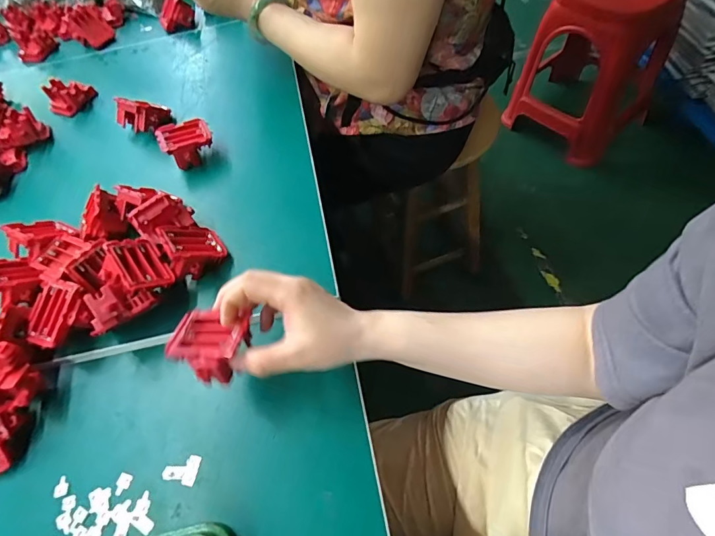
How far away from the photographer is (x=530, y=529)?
37.6cm

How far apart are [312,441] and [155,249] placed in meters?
0.262

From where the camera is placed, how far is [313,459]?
37.0cm

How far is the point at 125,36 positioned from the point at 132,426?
0.748 meters

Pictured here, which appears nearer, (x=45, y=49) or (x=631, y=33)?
(x=45, y=49)

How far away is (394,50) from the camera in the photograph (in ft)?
1.634

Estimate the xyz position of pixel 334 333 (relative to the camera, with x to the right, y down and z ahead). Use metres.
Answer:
(-0.019, 0.054, 0.348)

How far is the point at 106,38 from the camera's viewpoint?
30.12 inches

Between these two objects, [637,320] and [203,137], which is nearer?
[637,320]

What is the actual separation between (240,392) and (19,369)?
20.6cm

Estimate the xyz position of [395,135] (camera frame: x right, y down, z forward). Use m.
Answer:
(0.060, -0.209, 0.669)

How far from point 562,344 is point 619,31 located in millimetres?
1346

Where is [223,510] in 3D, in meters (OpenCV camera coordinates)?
(-0.112, 0.202, 0.353)

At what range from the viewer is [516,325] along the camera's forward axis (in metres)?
0.369

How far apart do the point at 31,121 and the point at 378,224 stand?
0.819 metres

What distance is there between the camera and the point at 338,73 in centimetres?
52.5

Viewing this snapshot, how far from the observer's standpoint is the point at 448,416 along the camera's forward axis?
50.5 centimetres

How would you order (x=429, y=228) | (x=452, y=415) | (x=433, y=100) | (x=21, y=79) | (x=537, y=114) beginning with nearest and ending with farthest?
(x=452, y=415)
(x=433, y=100)
(x=21, y=79)
(x=429, y=228)
(x=537, y=114)

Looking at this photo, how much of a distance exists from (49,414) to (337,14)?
553 millimetres

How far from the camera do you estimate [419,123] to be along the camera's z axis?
2.147 feet

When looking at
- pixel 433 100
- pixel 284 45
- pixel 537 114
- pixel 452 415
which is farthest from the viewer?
pixel 537 114

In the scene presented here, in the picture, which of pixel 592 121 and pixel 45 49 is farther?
pixel 592 121

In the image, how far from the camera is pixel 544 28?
1.335 metres
